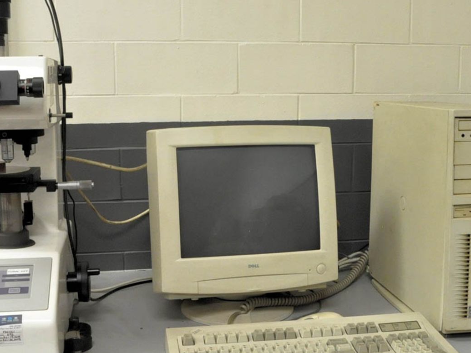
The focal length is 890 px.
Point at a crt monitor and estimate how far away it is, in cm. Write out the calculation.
Position in the image: (241, 214)
Edges: (154, 277), (330, 149)
Span in pixels = sqrt((330 - 154)^2 + (277 - 149)^2) = 218 px
Real span: about 39.9 cm
Depth = focal length * real span / span in pixels = 890 * 39.9 / 218 = 162.9 cm
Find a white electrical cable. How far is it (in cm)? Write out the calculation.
Position in the image: (311, 296)
Edges: (227, 320), (365, 268)
Span in pixels = sqrt((365 - 227)^2 + (320 - 268)^2) = 147 px
Real span: about 28.6 cm
Depth = focal length * real span / span in pixels = 890 * 28.6 / 147 = 173.2 cm
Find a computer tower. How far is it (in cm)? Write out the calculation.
Position in the image: (452, 212)
Edges: (439, 104), (466, 331)
Span in pixels = sqrt((466 - 439)^2 + (331 - 104)^2) = 229 px
Real span: about 39.5 cm
Depth = focal length * real span / span in pixels = 890 * 39.5 / 229 = 153.5 cm
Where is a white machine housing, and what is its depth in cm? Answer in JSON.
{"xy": [43, 260], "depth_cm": 142.8}
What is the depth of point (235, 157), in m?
1.630
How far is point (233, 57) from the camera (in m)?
1.959
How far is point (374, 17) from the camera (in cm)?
201.7
